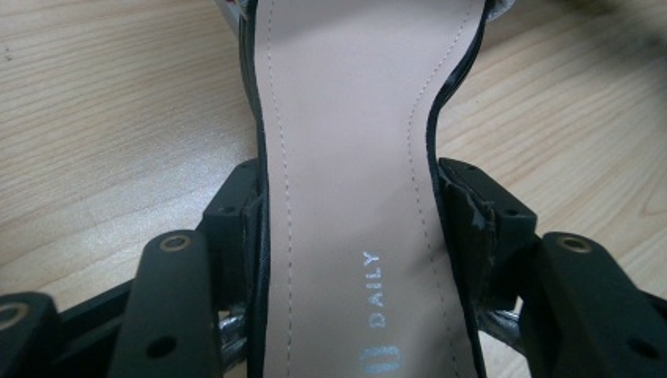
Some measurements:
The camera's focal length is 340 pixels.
<question>Compute the depth of the point at (659, 101) in camera coordinates.
1. 41.3 inches 2. 19.4 inches 3. 9.1 inches</question>
<answer>3. 9.1 inches</answer>
<question>What's the range from the camera to the point at (543, 296)?
1. 2.7 inches 2. 5.6 inches</question>
<answer>1. 2.7 inches</answer>
<question>which is deeper the point at (515, 177) or the point at (25, 281)
1. the point at (515, 177) 2. the point at (25, 281)</question>
<answer>1. the point at (515, 177)</answer>
